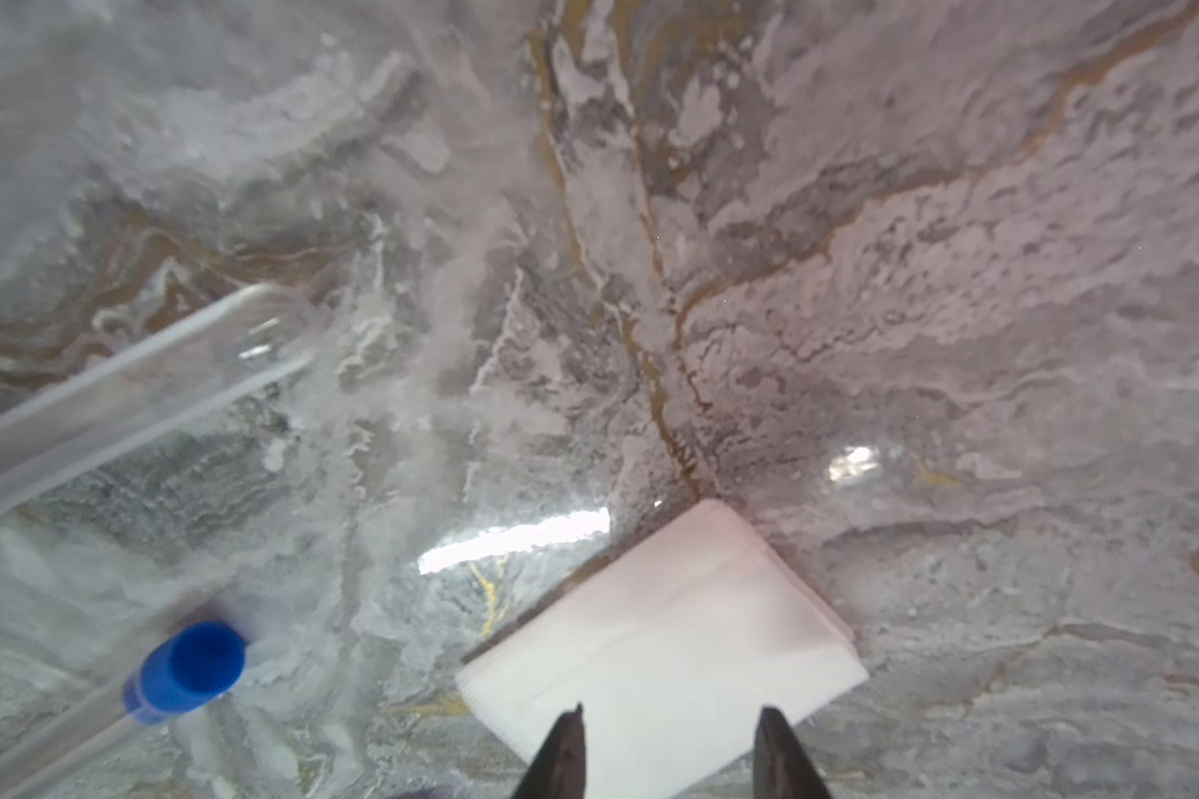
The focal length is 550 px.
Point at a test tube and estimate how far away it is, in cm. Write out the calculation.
Location: (248, 340)
Edges: (68, 380), (108, 460)
Size in pixels = √((108 − 68)² + (460 − 380)²) = 89 px
Physical size ≈ 1.5 cm
Depth = focal length × physical size ÷ size in pixels = 550 × 1.5 ÷ 89 = 9.3 cm
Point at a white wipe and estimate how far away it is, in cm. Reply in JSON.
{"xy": [691, 634], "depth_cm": 11.3}
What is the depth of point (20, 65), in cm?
8.3
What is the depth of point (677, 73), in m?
0.08
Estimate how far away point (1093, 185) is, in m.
0.08
